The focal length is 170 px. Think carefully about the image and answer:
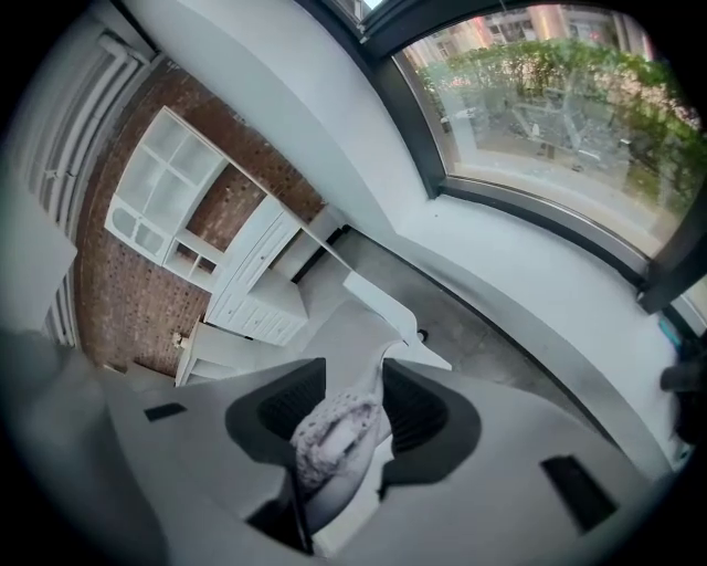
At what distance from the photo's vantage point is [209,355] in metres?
1.24

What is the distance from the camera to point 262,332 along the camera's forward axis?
1250 mm

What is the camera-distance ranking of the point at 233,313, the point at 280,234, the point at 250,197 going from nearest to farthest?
1. the point at 280,234
2. the point at 233,313
3. the point at 250,197

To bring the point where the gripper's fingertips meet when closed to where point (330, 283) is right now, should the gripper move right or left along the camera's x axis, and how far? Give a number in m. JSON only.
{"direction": "left", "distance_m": 0.210}

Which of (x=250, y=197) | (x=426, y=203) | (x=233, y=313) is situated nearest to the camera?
(x=426, y=203)

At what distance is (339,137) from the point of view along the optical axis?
1.427ft

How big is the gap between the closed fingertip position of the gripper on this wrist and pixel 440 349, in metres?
0.81

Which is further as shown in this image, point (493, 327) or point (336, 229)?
point (336, 229)

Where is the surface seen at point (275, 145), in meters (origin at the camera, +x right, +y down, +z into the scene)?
(-0.623, -1.058, 1.028)

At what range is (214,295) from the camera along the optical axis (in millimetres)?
1075

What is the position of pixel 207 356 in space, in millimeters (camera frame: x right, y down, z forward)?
(-1421, 734, 1212)

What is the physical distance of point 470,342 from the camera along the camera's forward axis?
67.0cm

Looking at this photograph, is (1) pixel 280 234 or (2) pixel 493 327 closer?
(2) pixel 493 327

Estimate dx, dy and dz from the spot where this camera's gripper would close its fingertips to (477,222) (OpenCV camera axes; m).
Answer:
(0.466, -0.268, 0.420)

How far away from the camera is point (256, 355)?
5.483 feet

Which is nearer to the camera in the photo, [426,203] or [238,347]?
[426,203]

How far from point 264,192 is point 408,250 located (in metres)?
1.32

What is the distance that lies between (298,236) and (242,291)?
827 millimetres

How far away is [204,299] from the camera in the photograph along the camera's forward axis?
4.756 feet

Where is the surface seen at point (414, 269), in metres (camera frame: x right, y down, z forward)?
(0.384, -0.071, 1.041)

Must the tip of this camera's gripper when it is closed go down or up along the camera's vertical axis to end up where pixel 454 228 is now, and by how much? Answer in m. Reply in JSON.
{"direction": "up", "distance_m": 0.255}

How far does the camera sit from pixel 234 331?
1.12 meters

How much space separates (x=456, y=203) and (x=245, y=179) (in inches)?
61.13

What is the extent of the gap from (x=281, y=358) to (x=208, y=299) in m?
1.05

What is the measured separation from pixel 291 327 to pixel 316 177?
3.950 ft

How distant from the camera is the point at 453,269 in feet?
1.88

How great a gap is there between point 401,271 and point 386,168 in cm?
67.9
